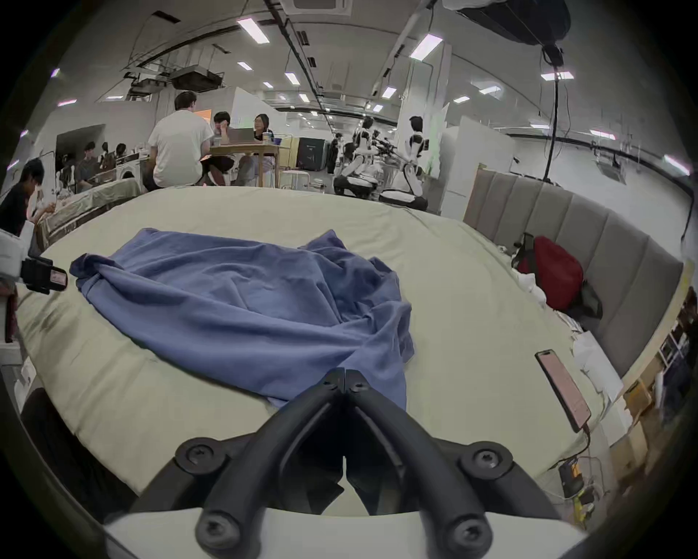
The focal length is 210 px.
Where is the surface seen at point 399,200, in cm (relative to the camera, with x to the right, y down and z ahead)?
(69.9, -110.1, 268.5)

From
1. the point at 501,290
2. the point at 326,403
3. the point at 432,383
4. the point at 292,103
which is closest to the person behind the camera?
the point at 326,403

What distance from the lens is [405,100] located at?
13.410 ft

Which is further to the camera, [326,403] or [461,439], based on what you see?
[461,439]

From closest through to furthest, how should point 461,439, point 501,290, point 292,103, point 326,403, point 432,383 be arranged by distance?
point 326,403 < point 461,439 < point 432,383 < point 501,290 < point 292,103

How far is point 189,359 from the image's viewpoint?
6.34 inches

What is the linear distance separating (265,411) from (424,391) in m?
0.16

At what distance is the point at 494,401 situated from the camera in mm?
177

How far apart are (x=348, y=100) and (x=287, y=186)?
6248mm

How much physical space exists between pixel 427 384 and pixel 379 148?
340.2 centimetres

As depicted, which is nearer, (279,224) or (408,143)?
(279,224)

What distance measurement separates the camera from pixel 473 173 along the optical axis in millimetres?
2425

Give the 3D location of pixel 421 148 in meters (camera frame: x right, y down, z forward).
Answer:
(0.986, -1.790, 2.355)

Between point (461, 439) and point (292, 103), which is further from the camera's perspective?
point (292, 103)

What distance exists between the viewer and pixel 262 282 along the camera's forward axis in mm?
287

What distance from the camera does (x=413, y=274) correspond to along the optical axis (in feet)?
1.33

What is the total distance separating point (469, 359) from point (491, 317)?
0.14 metres

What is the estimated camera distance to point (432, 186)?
3.16 metres

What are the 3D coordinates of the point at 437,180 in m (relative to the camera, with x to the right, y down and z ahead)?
(1.470, -1.650, 2.986)

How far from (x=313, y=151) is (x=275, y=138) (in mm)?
5318

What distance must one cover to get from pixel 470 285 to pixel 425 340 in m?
0.24

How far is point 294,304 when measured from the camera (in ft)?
0.85

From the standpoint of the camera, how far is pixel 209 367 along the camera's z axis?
0.530 feet
